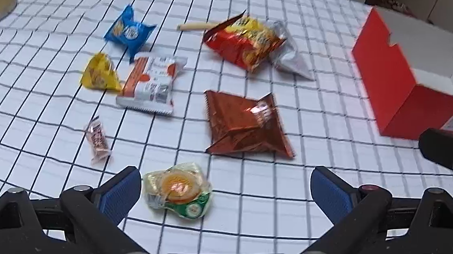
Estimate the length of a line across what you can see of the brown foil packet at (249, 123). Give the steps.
True span ≈ 6.7 cm
Edges: (248, 153), (250, 98)
Apparent span = √((250 - 248)² + (153 - 98)²) = 55 px
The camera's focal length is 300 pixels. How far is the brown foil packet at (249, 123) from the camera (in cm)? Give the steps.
Depth = focal length × true span / apparent span = 300 × 6.7 / 55 = 36.5 cm
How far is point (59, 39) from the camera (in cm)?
46.1
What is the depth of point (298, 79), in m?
0.48
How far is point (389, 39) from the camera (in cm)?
42.8
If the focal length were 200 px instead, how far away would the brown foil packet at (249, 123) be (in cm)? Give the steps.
Depth = focal length × true span / apparent span = 200 × 6.7 / 55 = 24.4 cm
